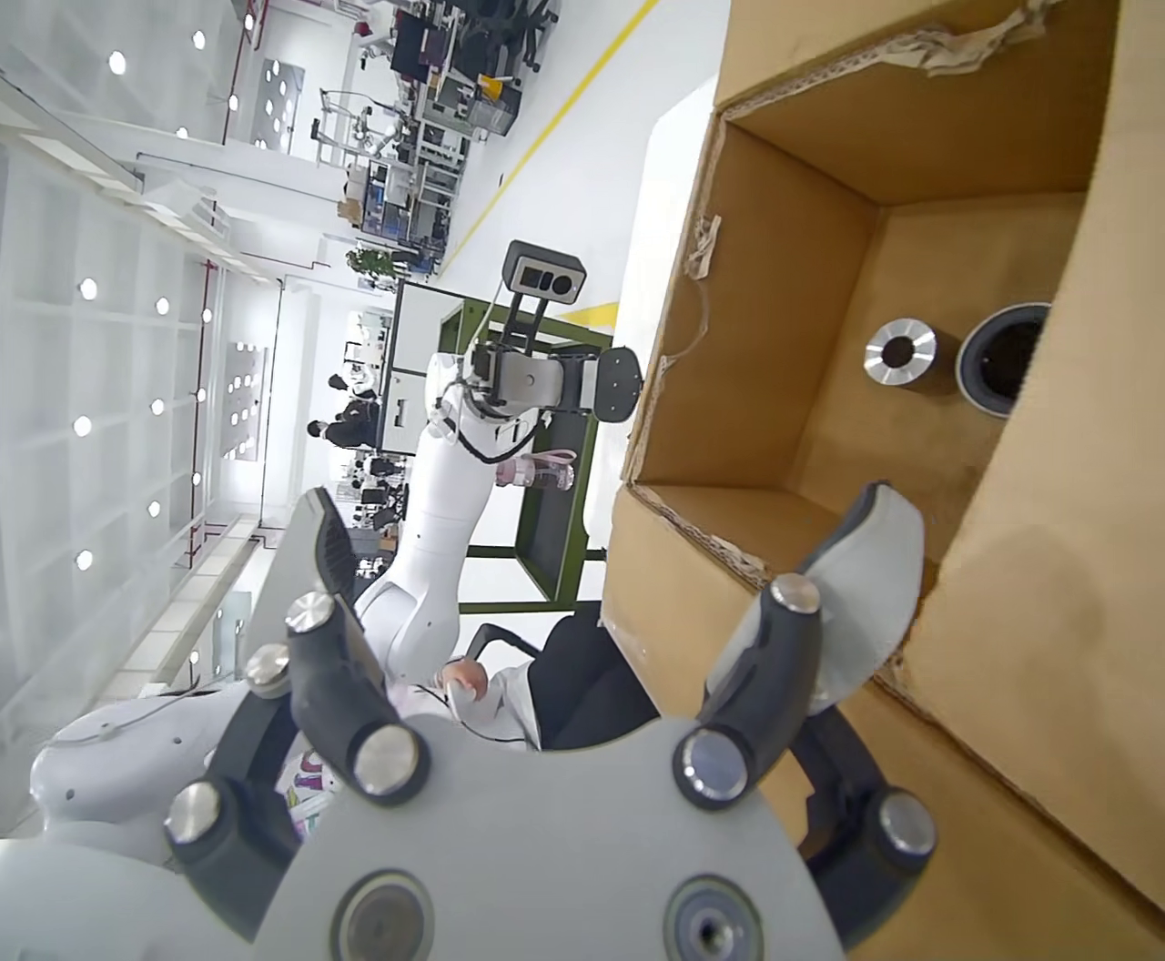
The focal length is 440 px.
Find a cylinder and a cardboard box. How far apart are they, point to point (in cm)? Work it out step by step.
Cylinder: pixel (912, 355), depth ≈ 24.3 cm
Cardboard box: pixel (957, 185), depth ≈ 22.1 cm
Gap across the image ≈ 9.4 cm
Depth gap = 24.3 − 22.1 = 2.2 cm
Distance = √(gap across the image² + depth gap²) = √(9.4² + 2.2²) = 9.7 cm
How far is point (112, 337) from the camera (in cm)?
451.6
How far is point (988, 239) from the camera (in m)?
0.23
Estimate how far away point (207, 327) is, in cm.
594.3
